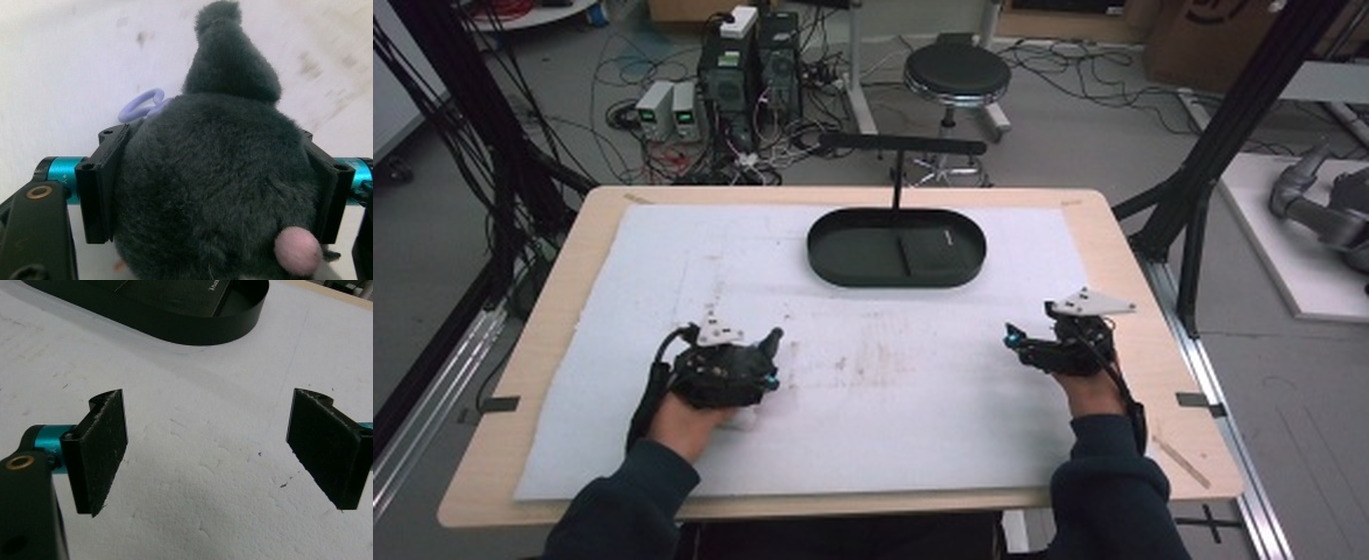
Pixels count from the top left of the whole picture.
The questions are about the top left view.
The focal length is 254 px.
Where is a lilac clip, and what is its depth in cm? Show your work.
Location: (140, 105)
Edge pixels: (118, 119), (163, 96)
Size in the image = √((163 - 118)² + (119 - 96)²) = 51 px
True size ≈ 3.0 cm
Depth = focal length × true size / size in the image = 254 × 3.0 / 51 = 14.9 cm
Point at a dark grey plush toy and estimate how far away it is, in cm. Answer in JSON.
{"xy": [218, 175], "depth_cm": 7.0}
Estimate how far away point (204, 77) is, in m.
0.09
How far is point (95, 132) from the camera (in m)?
0.14
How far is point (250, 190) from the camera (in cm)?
6.9
